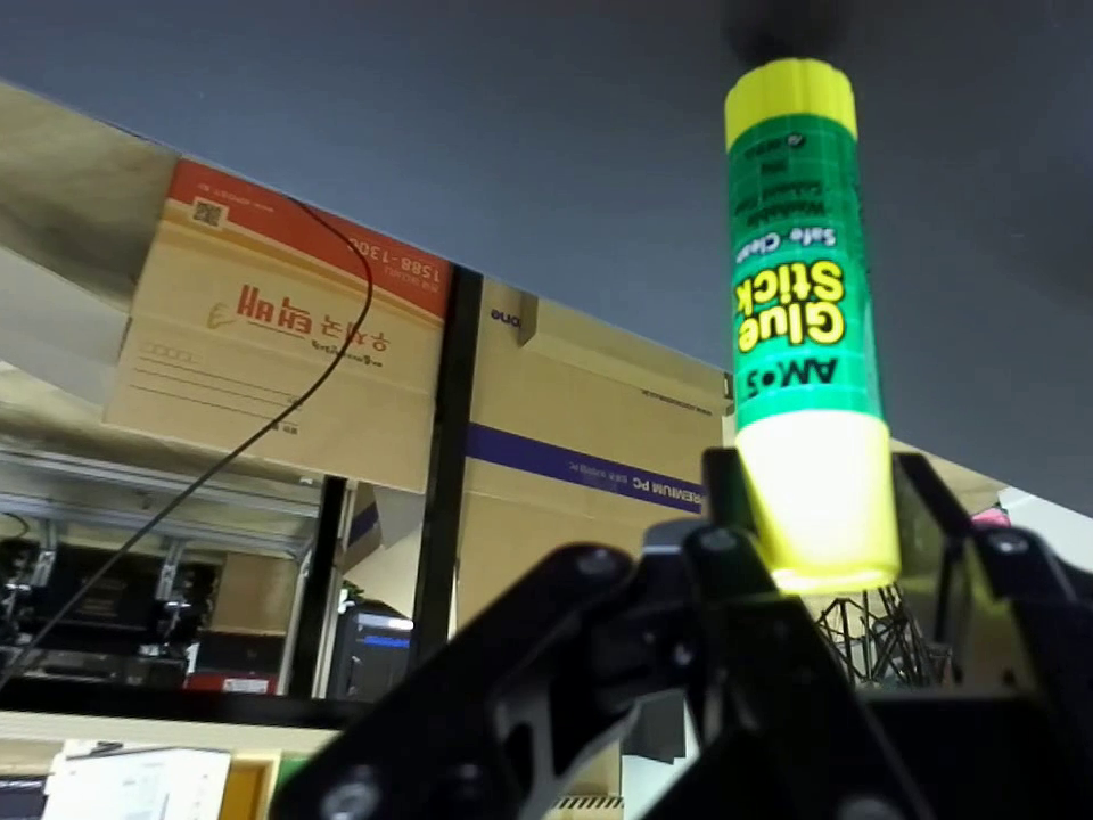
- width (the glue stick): 1.1 inches
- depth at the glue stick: 6.6 inches
